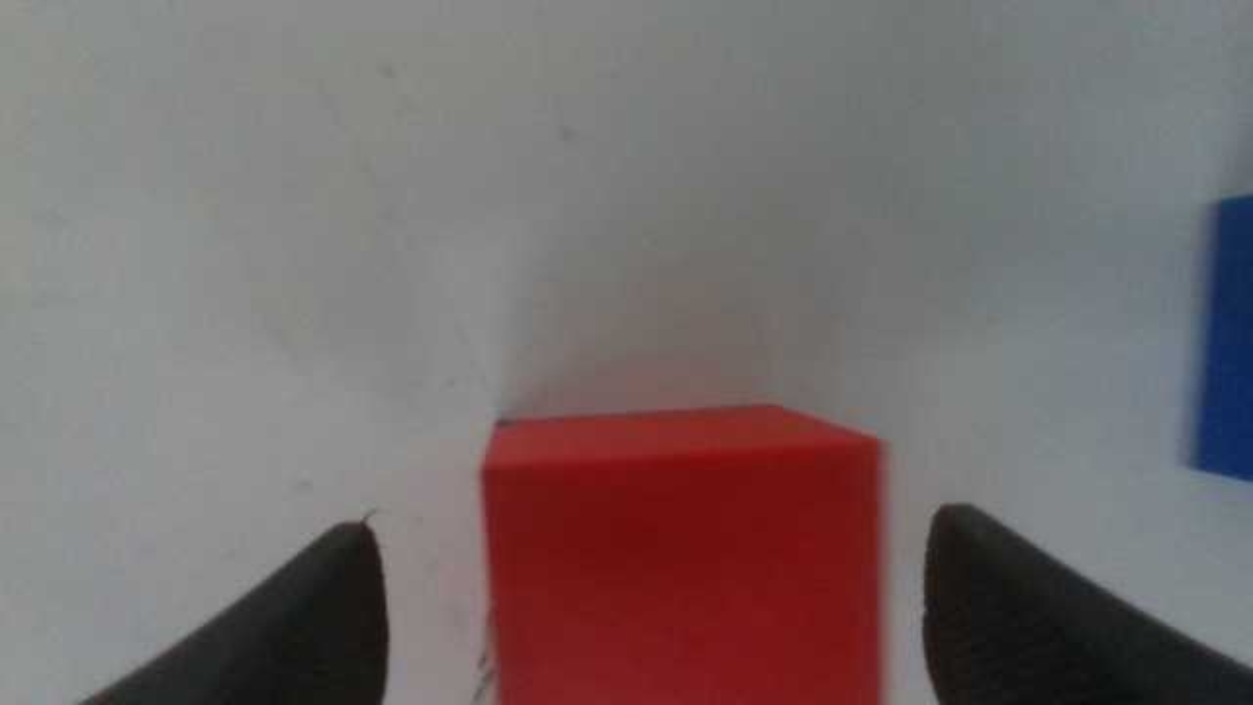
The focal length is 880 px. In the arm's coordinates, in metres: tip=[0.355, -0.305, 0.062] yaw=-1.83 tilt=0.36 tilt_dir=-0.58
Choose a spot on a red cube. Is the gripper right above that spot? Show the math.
Red cube: at (686, 519)
Spot straight below the gripper: (664, 570)
Gap right in the picture ≈ 0.003 m
Gap up in the picture ≈ 0.007 m
Picture right, in the arm's axes = (cos(yaw), sin(yaw)) = (cos(-1.83), sin(-1.83)) = (-0.256, -0.967)
Picture up, in the arm's axes = (-sin(yaw), cos(yaw)) = (0.967, -0.256)
Move = gap right × picture right + gap up × picture up = 0.003 × (-0.256, -0.967) + 0.007 × (0.967, -0.256) = (0.006, -0.005) m
Goal = tip + move = (0.355, -0.305) + (0.006, -0.005) = (0.361, -0.310) m
Distance to move = √(0.006² + (-0.005)²) = 0.008 m
Lined up (within 0.02 m)? 0.008 < 0.02, so yes
